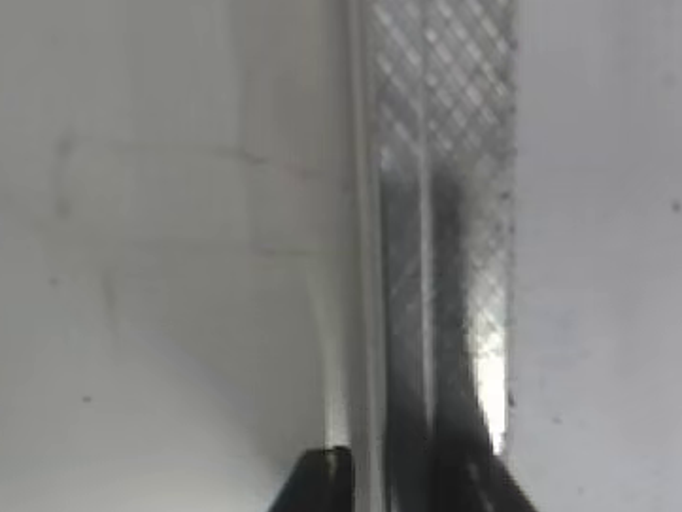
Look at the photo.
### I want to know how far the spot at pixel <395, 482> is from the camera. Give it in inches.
About 4.9 in

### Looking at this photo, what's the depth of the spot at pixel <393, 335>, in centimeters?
About 11.8 cm

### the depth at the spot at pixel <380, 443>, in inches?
About 4.9 in

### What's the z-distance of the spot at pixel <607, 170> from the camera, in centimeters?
About 11.5 cm

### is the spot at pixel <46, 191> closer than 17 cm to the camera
Yes

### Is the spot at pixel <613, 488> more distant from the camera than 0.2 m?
No

